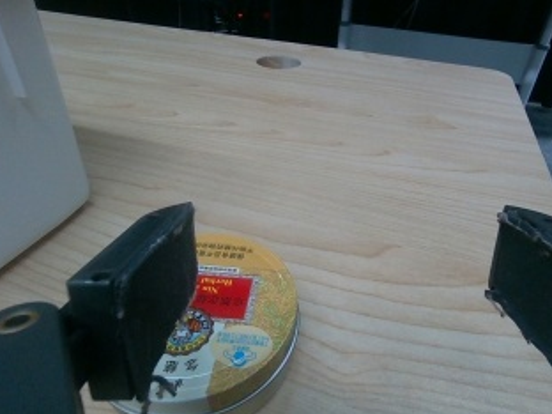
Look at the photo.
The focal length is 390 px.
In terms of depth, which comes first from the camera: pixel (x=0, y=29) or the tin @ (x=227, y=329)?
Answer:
tin @ (x=227, y=329)
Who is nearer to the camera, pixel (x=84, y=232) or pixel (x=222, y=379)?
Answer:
pixel (x=222, y=379)
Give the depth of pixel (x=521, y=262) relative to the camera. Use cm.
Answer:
8.0
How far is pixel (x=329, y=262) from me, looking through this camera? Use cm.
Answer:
18.1
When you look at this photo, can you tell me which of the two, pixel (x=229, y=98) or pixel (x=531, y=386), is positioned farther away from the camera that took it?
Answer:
pixel (x=229, y=98)
